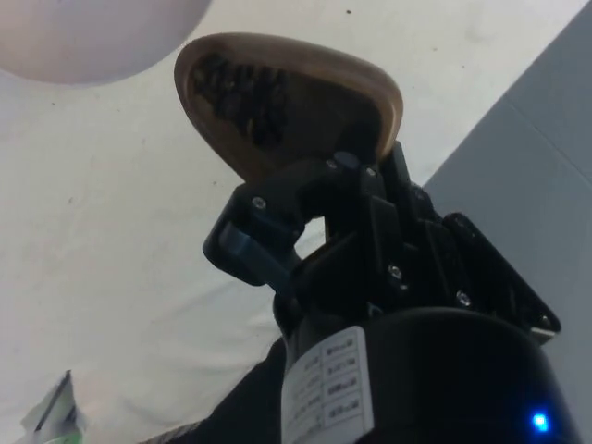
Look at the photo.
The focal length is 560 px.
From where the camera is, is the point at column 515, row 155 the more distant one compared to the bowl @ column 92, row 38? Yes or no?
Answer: Yes
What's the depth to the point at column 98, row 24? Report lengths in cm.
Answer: Its depth is about 26.2 cm.
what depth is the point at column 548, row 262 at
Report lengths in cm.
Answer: 118.9 cm or so.
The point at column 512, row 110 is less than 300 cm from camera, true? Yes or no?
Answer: Yes
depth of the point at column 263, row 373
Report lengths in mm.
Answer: Roughly 1203 mm.
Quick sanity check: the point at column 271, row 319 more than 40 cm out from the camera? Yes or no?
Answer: Yes
